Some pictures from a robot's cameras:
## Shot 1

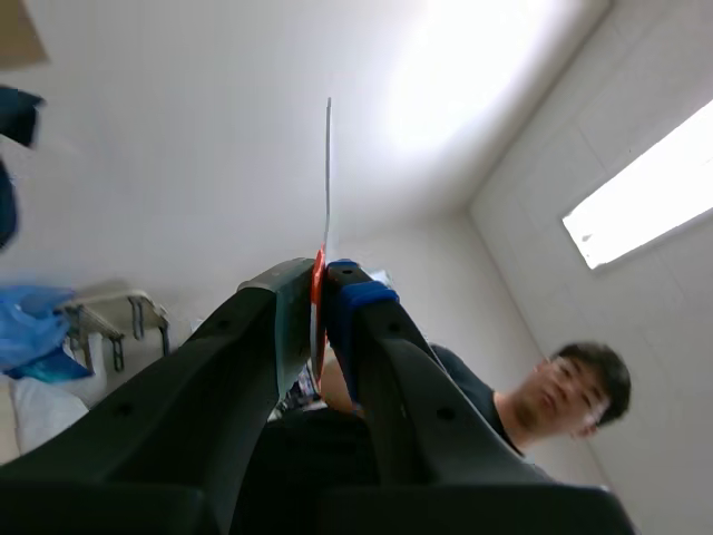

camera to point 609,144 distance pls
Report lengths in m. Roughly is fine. Its depth is about 1.6 m.
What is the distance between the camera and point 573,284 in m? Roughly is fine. 2.0 m or so.
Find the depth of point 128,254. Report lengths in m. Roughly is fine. 1.8 m from the camera.
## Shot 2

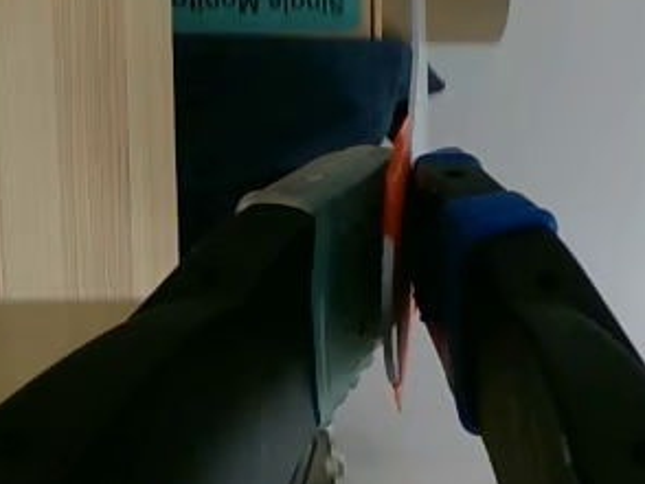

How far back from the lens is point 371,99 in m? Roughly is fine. Around 0.6 m.
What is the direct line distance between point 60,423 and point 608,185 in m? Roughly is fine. Approximately 1.5 m.
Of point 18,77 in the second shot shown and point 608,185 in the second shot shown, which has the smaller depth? Point 18,77 in the second shot shown is in front.
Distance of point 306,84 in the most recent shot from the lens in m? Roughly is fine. 0.6 m or so.
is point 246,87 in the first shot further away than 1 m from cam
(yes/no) yes
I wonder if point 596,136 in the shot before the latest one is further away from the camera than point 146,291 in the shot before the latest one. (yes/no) no
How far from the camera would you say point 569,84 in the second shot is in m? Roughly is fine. Maybe 1.3 m.
